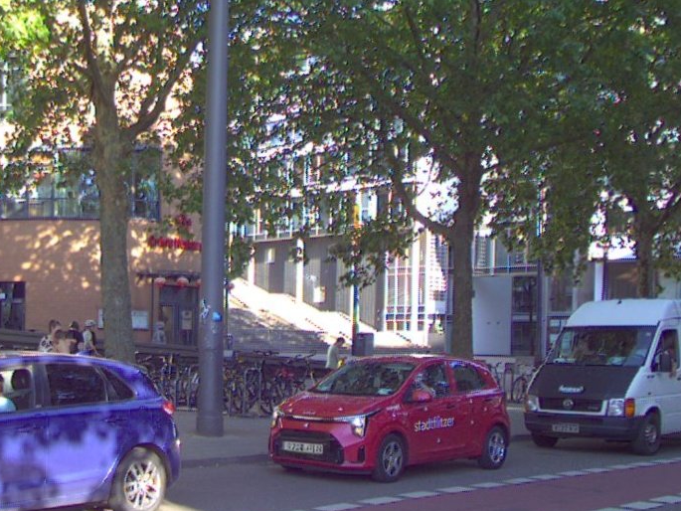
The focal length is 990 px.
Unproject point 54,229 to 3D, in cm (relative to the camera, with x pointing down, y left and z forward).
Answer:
(-125, 1295, 4365)

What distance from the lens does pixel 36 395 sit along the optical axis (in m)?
7.78

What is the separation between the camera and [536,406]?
57.0 ft

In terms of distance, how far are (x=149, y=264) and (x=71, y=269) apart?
3.62m

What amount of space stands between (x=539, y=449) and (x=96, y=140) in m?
9.38

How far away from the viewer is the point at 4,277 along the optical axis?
4370 centimetres

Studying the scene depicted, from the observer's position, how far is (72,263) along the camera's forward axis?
43621mm

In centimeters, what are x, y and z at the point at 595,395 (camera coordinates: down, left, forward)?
(215, -387, 1666)

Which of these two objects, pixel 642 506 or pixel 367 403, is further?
pixel 367 403

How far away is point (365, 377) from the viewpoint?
13.9 meters

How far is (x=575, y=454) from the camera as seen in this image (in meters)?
15.5

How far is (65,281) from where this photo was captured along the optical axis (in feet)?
143

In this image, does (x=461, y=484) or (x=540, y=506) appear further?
(x=461, y=484)

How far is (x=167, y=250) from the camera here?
4518cm

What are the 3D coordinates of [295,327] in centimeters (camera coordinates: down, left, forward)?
(458, 305, 6595)

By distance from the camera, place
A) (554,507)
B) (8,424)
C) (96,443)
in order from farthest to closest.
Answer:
(554,507) > (96,443) > (8,424)

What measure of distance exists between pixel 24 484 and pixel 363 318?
69777 millimetres

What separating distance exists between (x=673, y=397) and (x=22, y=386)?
39.8ft

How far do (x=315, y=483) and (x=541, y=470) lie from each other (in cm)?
340

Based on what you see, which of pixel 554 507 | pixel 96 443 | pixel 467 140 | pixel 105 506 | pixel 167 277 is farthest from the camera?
pixel 167 277

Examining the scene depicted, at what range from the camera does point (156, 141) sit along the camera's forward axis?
18.3m

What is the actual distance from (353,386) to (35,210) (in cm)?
3508

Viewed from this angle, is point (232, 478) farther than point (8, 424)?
Yes
